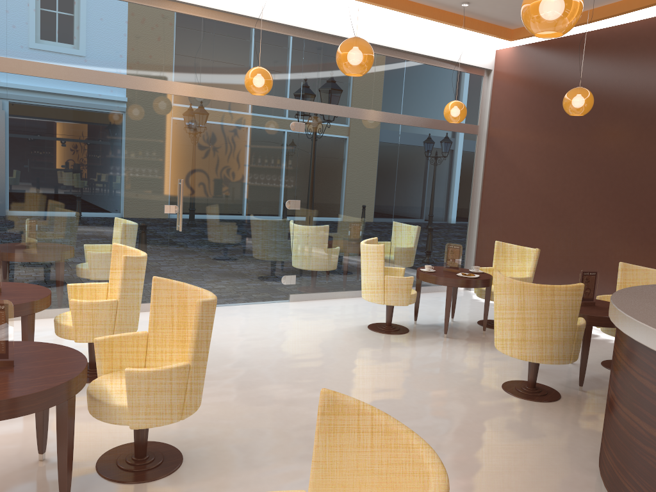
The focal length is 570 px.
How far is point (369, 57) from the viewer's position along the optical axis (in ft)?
14.2

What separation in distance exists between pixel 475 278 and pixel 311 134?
2810 mm

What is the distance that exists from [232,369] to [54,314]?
8.04 ft

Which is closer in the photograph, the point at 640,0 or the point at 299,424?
the point at 299,424

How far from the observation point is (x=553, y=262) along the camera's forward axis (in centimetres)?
792

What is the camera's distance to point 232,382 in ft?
15.1

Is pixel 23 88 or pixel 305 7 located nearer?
pixel 23 88

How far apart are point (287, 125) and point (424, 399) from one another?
406 centimetres

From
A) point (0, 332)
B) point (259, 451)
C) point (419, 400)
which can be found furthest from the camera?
point (419, 400)

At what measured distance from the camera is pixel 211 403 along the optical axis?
415cm

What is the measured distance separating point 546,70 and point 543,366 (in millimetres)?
4511

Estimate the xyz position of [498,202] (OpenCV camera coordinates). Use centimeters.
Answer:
(263, -68, 877)

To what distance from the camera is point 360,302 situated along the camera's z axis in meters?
7.84

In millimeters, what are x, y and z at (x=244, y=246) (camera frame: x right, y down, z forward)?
(-1051, 4, 7142)

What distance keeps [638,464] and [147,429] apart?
2.60 m

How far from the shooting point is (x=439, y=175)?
8660 millimetres

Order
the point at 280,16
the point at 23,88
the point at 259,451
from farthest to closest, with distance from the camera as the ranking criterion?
the point at 280,16 > the point at 23,88 > the point at 259,451

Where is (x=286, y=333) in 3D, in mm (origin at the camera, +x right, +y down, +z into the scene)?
(-451, 939, 6100)

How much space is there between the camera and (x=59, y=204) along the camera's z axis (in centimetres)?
598

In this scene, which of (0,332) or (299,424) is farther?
(299,424)

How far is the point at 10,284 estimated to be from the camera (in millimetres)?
4558

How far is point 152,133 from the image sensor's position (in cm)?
637

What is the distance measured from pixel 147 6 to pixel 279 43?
1.61m
